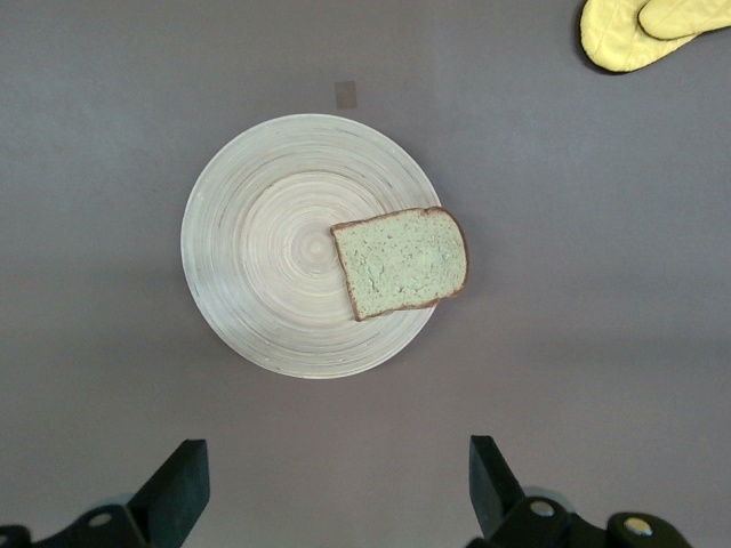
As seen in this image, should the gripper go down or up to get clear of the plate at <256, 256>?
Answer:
down
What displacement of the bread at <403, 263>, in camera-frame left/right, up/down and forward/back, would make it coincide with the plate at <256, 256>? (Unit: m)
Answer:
0.173 to the left; 0.010 up; 0.035 forward
